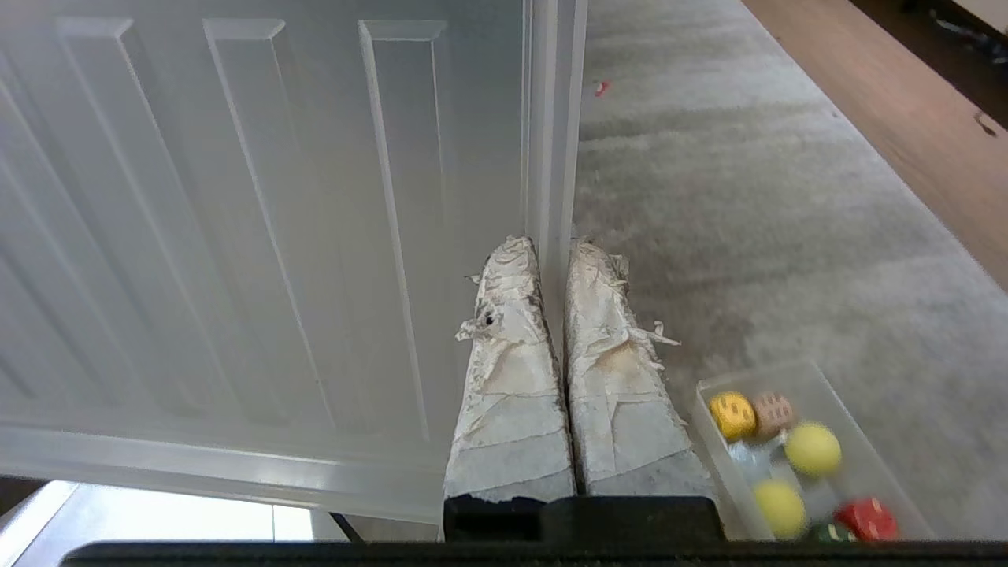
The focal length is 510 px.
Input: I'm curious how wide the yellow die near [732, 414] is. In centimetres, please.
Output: 5.3 cm
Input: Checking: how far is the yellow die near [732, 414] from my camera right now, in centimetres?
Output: 66.7 cm
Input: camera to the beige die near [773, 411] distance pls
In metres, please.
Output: 0.669 m
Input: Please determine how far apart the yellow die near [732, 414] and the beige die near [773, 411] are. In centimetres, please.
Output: 5.6 cm
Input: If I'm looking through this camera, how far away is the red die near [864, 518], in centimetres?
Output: 58.9 cm
